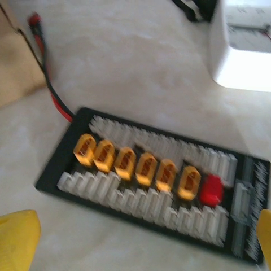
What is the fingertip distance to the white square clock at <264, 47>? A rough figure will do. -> 0.17 metres.
